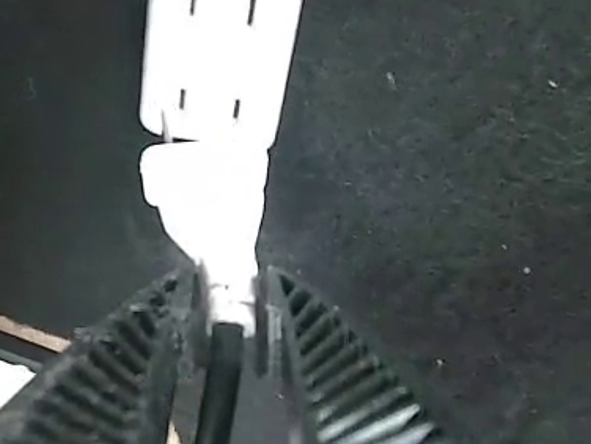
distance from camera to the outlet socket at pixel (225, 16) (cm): 14
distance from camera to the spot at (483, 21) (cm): 16
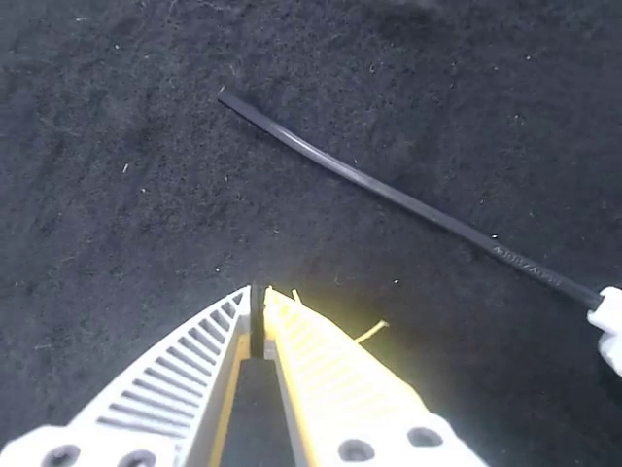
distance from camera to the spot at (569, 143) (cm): 13
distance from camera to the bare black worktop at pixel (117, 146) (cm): 15
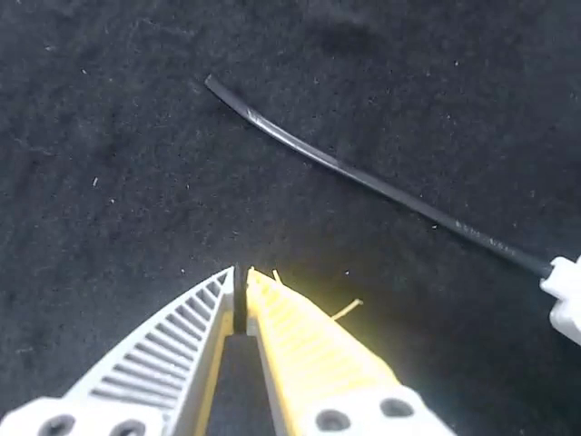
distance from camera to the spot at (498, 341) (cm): 12
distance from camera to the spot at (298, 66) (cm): 15
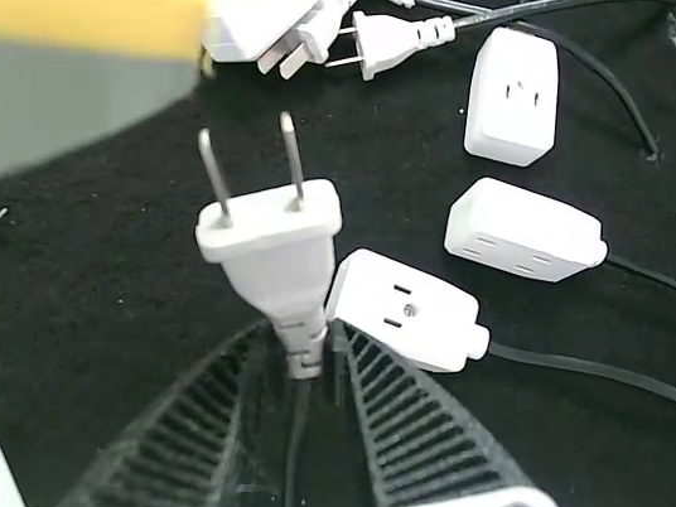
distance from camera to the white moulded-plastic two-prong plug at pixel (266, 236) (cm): 10
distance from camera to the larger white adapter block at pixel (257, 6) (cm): 19
